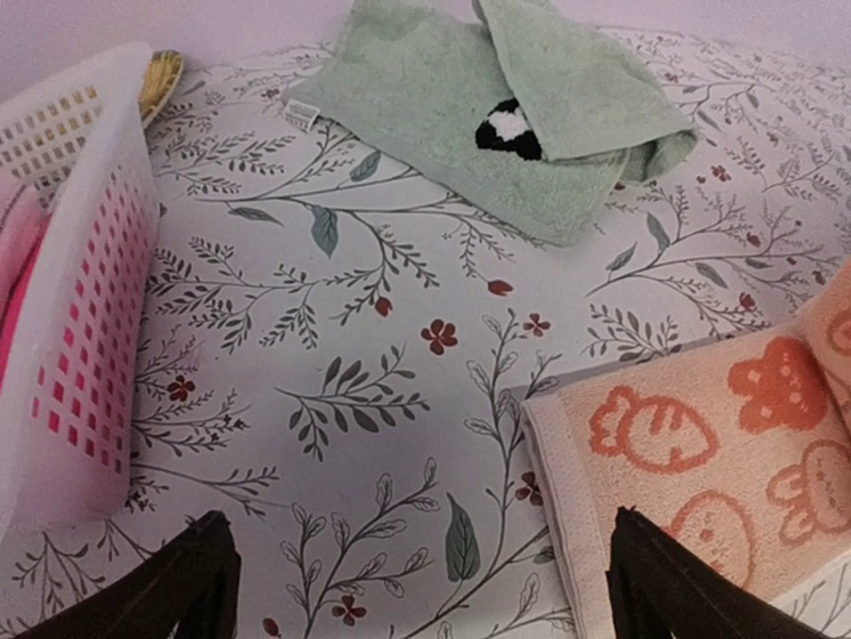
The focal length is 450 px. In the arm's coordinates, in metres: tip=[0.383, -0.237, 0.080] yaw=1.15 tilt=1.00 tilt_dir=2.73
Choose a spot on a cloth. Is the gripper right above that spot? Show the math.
Cloth: pixel (722, 438)
Where the gripper would land: (427, 552)
Error right in the image ≈ 0.133 m
Error up in the image ≈ 0.035 m
Image right, in the arm's axes = (cos(yaw), sin(yaw)) = (cos(1.15), sin(1.15)) = (0.408, 0.913)
Image up, in the arm's axes = (-sin(yaw), cos(yaw)) = (-0.913, 0.408)
Move = error right × image right + error up × image up = 0.133 × (0.408, 0.913) + 0.035 × (-0.913, 0.408) = (0.022, 0.136) m
Target = tip + move = (0.383, -0.237) + (0.022, 0.136) = (0.405, -0.101) m
Distance to move = √(0.022² + 0.136²) = 0.138 m
Lined up (within 0.02 m)? 0.138 ≥ 0.02, so no
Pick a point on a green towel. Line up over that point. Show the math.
Green towel: pixel (415, 76)
Where the gripper would land: (427, 552)
Error right in the image ≈ -0.006 m
Error up in the image ≈ 0.302 m
Image right, in the arm's axes = (cos(yaw), sin(yaw)) = (cos(1.15), sin(1.15)) = (0.408, 0.913)
Image up, in the arm's axes = (-sin(yaw), cos(yaw)) = (-0.913, 0.408)
Move = error right × image right + error up × image up = -0.006 × (0.408, 0.913) + 0.302 × (-0.913, 0.408) = (-0.278, 0.118) m
Target = tip + move = (0.383, -0.237) + (-0.278, 0.118) = (0.105, -0.119) m
Distance to move = √((-0.278)² + 0.118²) = 0.302 m
Lined up before moving (within 0.02 m)? 0.302 ≥ 0.02, so no
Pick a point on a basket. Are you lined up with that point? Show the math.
Basket: pixel (72, 140)
Where the gripper would land: (427, 552)
Error right in the image ≈ -0.219 m
Error up in the image ≈ 0.198 m
Image right, in the arm's axes = (cos(yaw), sin(yaw)) = (cos(1.15), sin(1.15)) = (0.408, 0.913)
Image up, in the arm's axes = (-sin(yaw), cos(yaw)) = (-0.913, 0.408)
Move = error right × image right + error up × image up = -0.219 × (0.408, 0.913) + 0.198 × (-0.913, 0.408) = (-0.270, -0.119) m
Target = tip + move = (0.383, -0.237) + (-0.270, -0.119) = (0.113, -0.356) m
Distance to move = √((-0.270)² + (-0.119)²) = 0.295 m
Lined up (within 0.02 m)? 0.295 ≥ 0.02, so no
